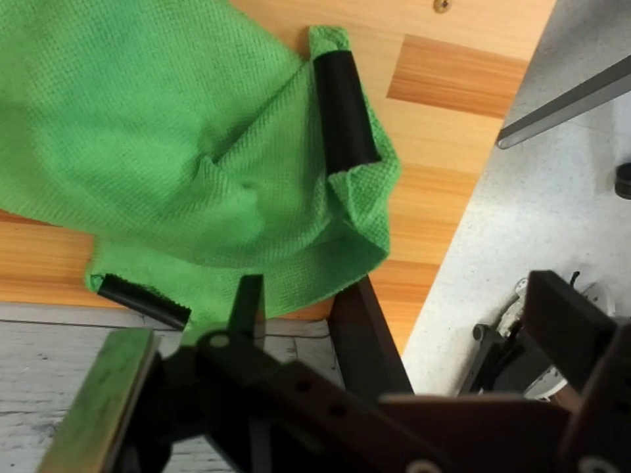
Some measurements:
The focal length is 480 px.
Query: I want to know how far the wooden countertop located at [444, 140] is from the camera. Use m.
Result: About 0.249 m.
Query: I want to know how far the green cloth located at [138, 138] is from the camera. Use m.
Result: About 0.208 m.
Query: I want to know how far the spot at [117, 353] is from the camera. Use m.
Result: About 0.109 m.
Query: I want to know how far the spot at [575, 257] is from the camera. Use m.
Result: About 1.115 m.
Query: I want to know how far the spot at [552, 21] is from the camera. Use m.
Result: About 0.825 m.
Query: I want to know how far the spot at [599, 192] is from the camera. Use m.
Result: About 1.028 m.
